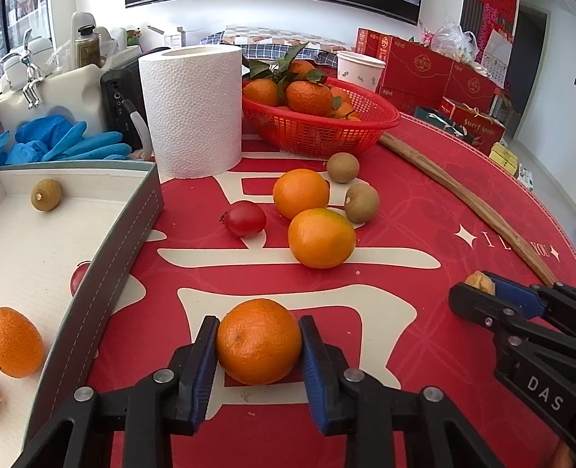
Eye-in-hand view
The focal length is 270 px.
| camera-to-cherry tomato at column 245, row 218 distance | 15.5 centimetres. |
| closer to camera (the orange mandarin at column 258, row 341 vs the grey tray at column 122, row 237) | The orange mandarin. |
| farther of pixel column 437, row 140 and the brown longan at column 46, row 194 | Pixel column 437, row 140. |
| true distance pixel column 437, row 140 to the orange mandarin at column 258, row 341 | 39.7 centimetres. |
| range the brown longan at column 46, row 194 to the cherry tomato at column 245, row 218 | 15.8 centimetres. |
